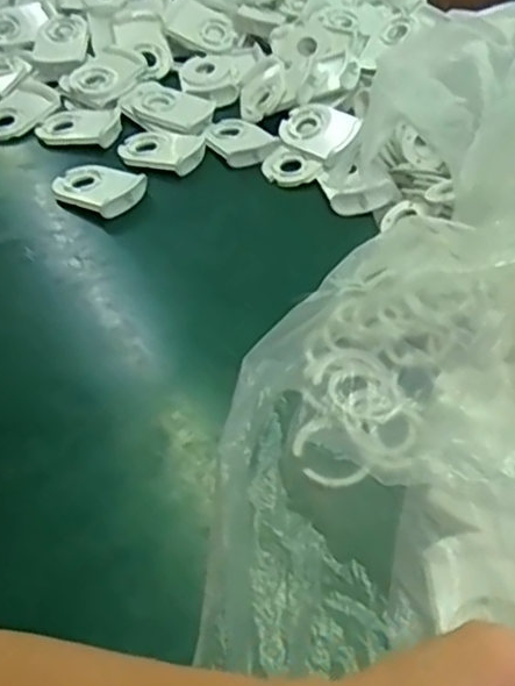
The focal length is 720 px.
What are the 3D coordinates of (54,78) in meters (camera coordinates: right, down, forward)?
(-0.221, -0.288, 0.796)

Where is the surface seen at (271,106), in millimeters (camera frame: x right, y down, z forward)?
(15, -243, 737)

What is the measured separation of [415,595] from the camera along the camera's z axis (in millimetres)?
375

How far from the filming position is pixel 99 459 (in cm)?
45.0

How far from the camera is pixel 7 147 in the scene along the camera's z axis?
28.77 inches

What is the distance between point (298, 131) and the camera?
0.704 meters

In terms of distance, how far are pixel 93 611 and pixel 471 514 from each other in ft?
0.697

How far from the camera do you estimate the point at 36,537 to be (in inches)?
16.41

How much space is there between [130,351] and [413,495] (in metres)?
0.228

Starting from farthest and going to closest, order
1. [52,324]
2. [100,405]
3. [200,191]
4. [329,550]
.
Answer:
[200,191], [52,324], [100,405], [329,550]

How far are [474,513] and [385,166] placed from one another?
1.207ft

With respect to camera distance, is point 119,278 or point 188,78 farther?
point 188,78

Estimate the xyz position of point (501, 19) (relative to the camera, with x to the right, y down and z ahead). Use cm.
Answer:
(21.1, -28.0, 61.2)

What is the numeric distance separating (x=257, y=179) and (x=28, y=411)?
0.321 m

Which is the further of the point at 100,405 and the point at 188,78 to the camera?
the point at 188,78

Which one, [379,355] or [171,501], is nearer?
[171,501]

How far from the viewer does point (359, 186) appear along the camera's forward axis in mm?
642

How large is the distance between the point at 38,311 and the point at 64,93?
0.323 meters

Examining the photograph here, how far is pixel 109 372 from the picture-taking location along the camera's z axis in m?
0.505

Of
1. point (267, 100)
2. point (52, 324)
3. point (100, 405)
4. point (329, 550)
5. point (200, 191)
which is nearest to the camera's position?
point (329, 550)

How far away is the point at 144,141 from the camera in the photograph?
71.7 centimetres

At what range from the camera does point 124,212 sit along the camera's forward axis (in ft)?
2.114

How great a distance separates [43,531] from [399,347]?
0.267 meters
